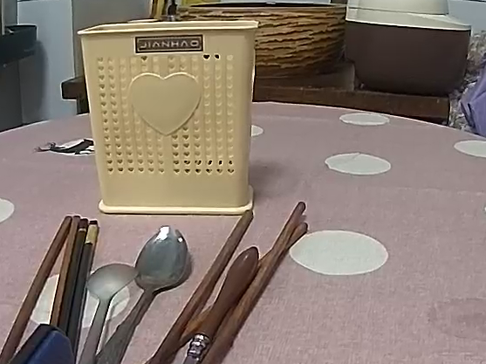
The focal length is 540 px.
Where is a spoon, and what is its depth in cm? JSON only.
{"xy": [108, 278], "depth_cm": 33.6}
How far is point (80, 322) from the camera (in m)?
0.296
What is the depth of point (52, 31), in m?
1.112
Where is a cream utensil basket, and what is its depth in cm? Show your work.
Location: (166, 85)
Edges: (91, 116), (250, 117)
Size in the image = sqrt((250 - 91)**2 + (117 - 116)**2) = 159 px
Actual size ~ 13.1 cm
Distance from the camera = focal length * actual size / size in the image = 540 * 13.1 / 159 = 44.5 cm
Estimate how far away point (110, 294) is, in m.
0.321
